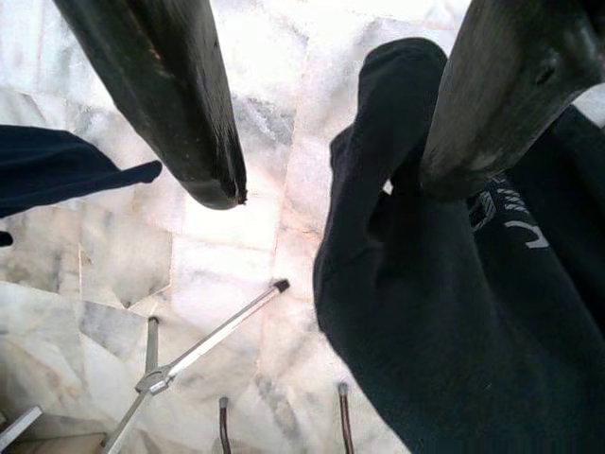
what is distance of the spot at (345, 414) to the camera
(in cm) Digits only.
100.0
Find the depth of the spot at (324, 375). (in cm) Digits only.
105.5
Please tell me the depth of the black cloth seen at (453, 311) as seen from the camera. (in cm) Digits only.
9.2
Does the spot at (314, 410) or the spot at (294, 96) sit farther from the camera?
spot at (314, 410)
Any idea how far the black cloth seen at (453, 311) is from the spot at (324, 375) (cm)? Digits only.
103.4
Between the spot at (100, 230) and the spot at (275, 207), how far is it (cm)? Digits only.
53.7
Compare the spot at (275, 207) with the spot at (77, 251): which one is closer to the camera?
spot at (275, 207)
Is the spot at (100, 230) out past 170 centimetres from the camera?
No.
